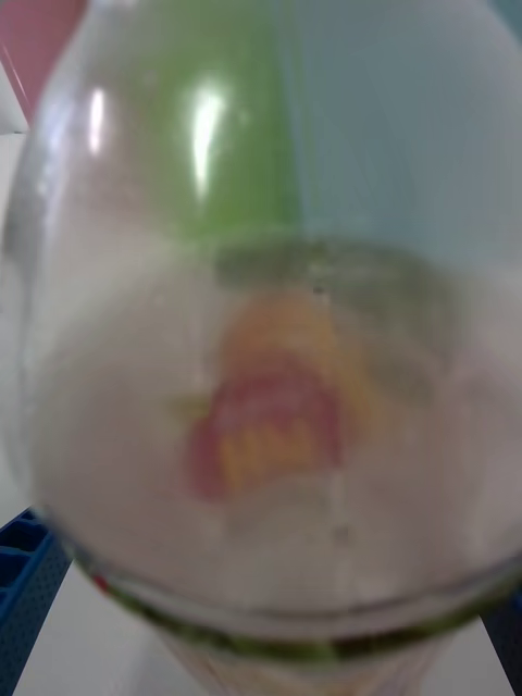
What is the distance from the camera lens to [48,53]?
359 mm

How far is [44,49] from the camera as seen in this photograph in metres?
0.358
